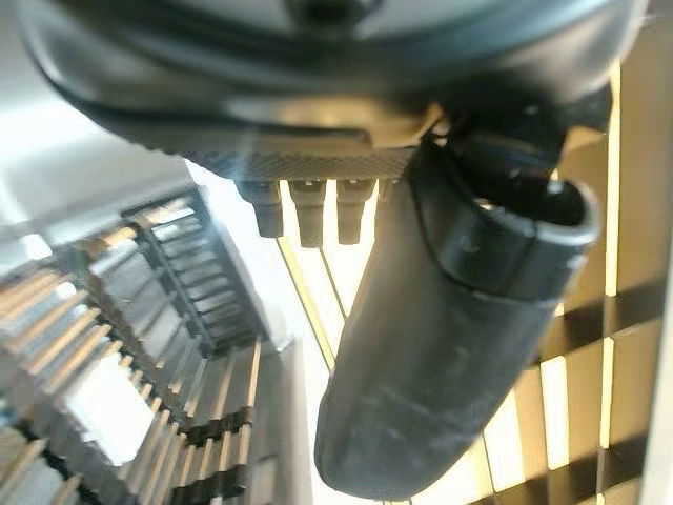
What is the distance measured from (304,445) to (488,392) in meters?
0.31

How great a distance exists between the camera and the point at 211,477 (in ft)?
0.87

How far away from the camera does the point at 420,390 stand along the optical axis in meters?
0.06

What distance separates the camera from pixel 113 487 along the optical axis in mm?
208

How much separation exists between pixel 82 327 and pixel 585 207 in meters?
0.30

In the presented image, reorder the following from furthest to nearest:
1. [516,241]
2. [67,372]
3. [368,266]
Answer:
[67,372] → [368,266] → [516,241]

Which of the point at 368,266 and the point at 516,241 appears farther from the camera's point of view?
the point at 368,266

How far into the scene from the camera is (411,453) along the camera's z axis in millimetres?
70

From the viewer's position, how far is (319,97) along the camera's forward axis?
4.7 centimetres

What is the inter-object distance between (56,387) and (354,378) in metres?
0.23

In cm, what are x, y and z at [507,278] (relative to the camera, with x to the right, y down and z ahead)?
(2.3, 0.2, 4.6)

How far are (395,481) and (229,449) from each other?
0.875ft

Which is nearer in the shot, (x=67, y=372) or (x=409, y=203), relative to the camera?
(x=409, y=203)

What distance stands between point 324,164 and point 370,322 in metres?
0.04

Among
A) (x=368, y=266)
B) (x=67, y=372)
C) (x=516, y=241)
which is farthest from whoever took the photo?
(x=67, y=372)

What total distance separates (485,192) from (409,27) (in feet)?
0.09

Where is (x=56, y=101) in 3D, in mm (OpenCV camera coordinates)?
(-283, -160, 306)

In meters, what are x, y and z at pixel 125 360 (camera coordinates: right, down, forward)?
(-0.183, 0.077, 0.262)

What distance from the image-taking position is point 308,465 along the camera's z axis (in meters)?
0.30

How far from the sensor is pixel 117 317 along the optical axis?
272 millimetres

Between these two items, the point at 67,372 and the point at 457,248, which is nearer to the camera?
the point at 457,248

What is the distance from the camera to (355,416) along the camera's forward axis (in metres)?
0.07

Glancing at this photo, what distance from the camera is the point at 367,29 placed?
40 millimetres
